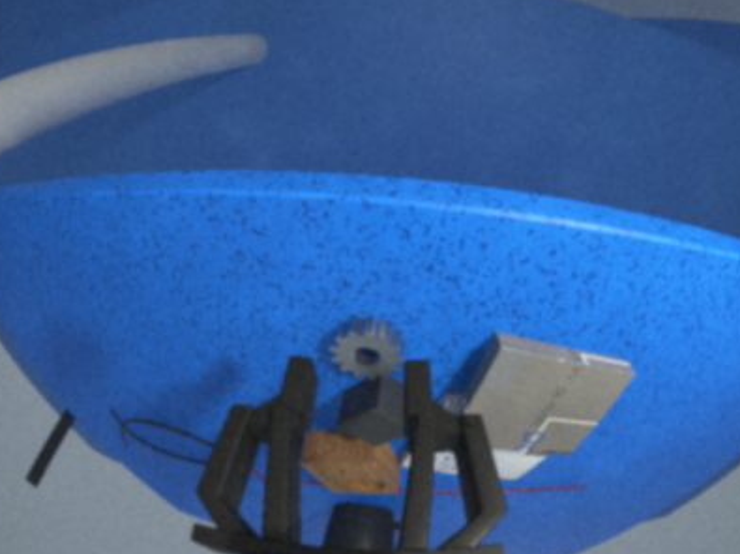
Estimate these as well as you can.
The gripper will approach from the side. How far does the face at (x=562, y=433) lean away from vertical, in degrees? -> 80
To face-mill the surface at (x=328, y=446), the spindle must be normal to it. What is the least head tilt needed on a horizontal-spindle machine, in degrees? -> 0
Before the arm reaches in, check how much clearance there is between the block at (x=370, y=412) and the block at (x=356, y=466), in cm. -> 2.6
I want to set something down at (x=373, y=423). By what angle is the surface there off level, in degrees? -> 1
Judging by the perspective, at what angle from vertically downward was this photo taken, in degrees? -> 38
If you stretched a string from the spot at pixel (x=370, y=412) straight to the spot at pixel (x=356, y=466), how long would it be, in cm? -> 8.3
